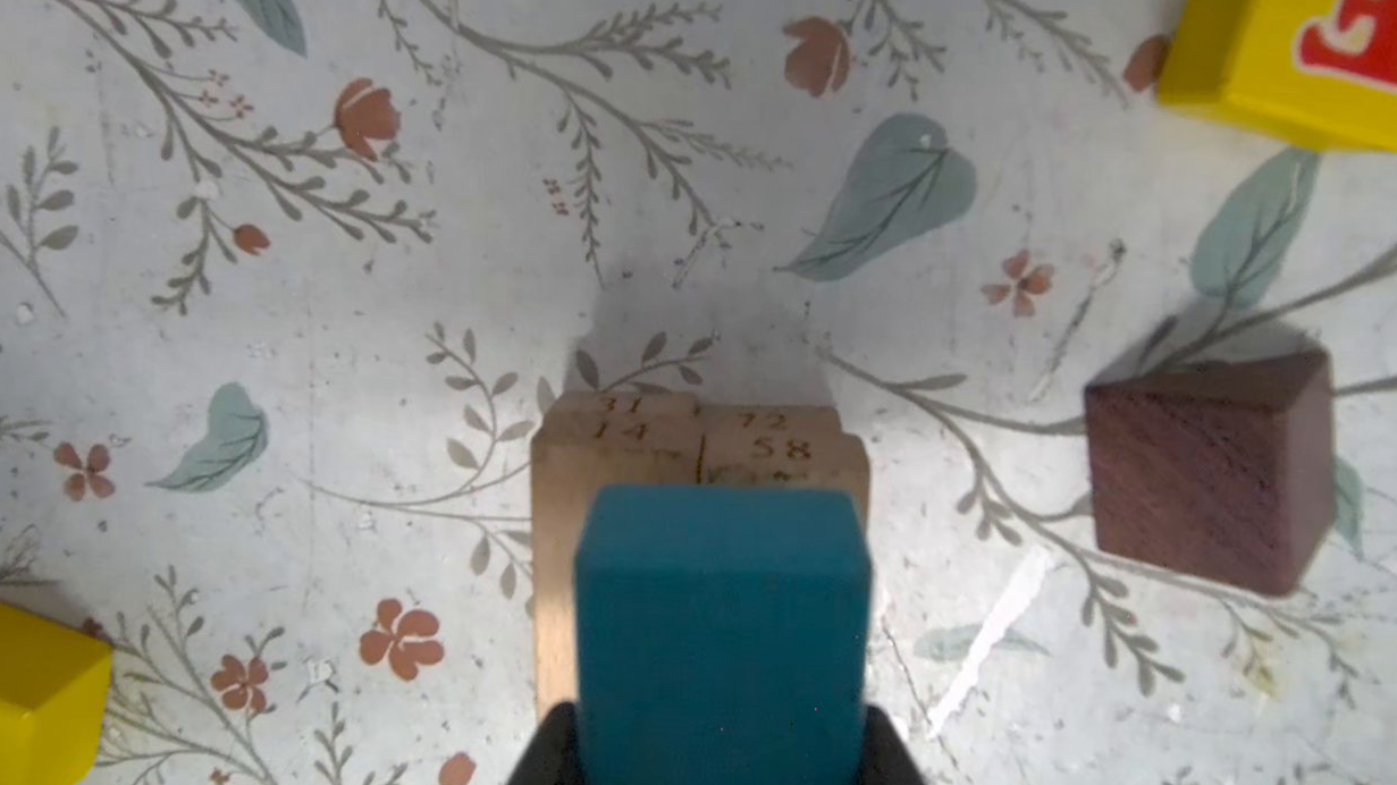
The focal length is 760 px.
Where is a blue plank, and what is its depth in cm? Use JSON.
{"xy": [726, 581], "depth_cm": 7.5}
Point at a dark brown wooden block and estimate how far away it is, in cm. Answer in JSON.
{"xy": [1210, 445], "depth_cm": 11.9}
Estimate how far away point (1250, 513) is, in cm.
11.7
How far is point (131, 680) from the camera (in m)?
0.157
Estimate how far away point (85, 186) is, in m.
0.138
